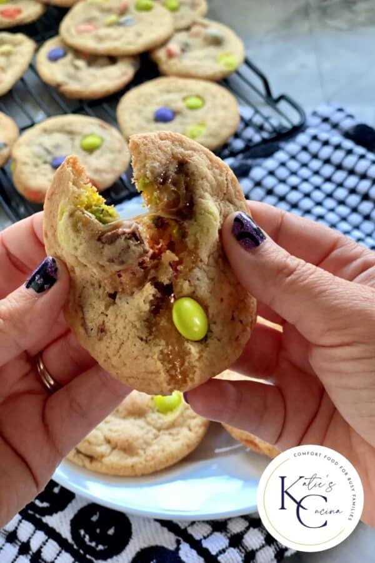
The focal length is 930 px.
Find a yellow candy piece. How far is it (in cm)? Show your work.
Location: (190, 318)
Edge pixels: (179, 298), (200, 339)
Size in pixels = √((200 − 179)² + (339 − 298)²) = 46 px
Actual size ≈ 1.6 cm
Depth = focal length × actual size ÷ size in pixels = 930 × 1.6 ÷ 46 = 32.3 cm
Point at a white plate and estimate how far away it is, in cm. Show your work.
Location: (180, 483)
Edge pixels: (57, 481), (259, 475)
Size in pixels = √((259 − 57)² + (481 − 475)²) = 202 px
Actual size ≈ 9.1 cm
Depth = focal length × actual size ÷ size in pixels = 930 × 9.1 ÷ 202 = 41.9 cm
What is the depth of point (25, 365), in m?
0.385
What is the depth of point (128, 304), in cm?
32.9
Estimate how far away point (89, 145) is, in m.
0.574
